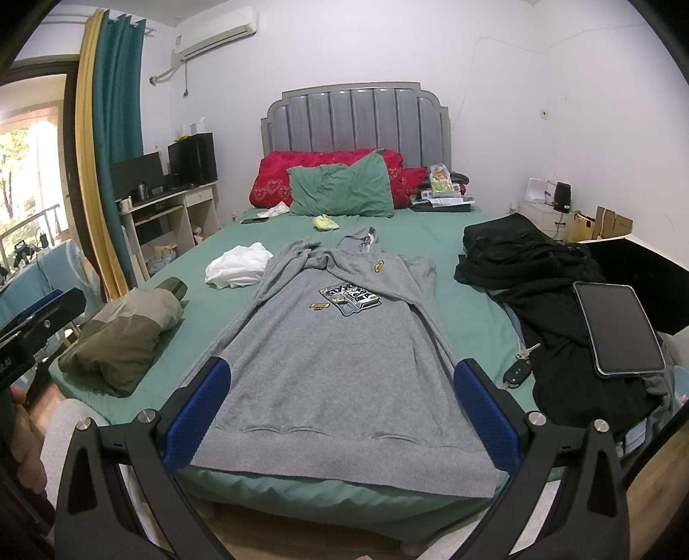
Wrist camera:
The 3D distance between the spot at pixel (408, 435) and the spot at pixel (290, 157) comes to 1.78 metres.
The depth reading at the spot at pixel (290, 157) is 1.63 metres.
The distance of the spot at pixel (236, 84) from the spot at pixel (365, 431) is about 2.43 metres.
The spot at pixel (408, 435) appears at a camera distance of 0.30 metres.
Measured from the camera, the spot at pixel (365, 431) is 0.32 metres away.
